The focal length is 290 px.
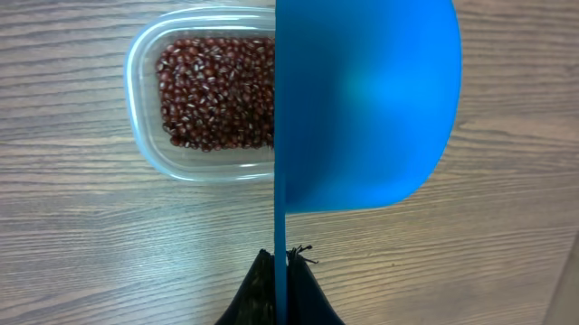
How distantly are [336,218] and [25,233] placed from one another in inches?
12.21

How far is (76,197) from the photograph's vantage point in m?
0.273

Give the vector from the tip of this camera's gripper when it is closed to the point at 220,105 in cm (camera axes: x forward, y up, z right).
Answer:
(14.8, 8.1, -5.5)

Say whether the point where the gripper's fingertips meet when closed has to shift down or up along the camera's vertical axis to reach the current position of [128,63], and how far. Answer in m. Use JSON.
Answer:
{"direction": "up", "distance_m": 0.095}

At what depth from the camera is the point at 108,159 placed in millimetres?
267

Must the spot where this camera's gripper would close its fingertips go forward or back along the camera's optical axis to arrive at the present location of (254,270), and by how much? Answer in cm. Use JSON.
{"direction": "back", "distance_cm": 1.8}

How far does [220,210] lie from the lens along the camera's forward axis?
30.8 centimetres

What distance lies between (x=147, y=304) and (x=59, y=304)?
8.6 centimetres

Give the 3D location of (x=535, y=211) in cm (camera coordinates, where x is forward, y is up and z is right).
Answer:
(40.8, -7.1, 34.8)

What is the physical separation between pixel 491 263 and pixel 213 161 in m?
0.429

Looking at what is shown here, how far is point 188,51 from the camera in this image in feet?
0.722

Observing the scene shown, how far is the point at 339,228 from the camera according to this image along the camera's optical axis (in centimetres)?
34.8

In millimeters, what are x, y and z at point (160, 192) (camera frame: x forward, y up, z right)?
(288, -31, -125)

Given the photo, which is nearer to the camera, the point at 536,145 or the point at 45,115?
the point at 45,115

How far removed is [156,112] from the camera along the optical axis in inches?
8.65

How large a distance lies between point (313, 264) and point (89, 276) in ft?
0.800

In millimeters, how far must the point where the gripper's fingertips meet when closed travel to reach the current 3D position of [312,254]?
270

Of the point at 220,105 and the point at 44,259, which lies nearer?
the point at 220,105

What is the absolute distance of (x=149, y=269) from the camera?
0.313 meters

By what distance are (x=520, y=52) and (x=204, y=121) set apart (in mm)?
346

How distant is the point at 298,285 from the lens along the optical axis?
2.73 inches

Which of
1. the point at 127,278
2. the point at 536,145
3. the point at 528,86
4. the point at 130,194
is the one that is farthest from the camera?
the point at 536,145

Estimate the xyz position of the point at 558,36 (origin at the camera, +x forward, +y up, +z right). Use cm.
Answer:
(32.4, 13.9, 30.2)

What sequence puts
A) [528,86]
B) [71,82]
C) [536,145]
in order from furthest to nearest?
[536,145] → [528,86] → [71,82]

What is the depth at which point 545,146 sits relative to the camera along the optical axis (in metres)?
0.373

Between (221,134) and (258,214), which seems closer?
(221,134)

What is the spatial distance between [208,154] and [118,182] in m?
0.098
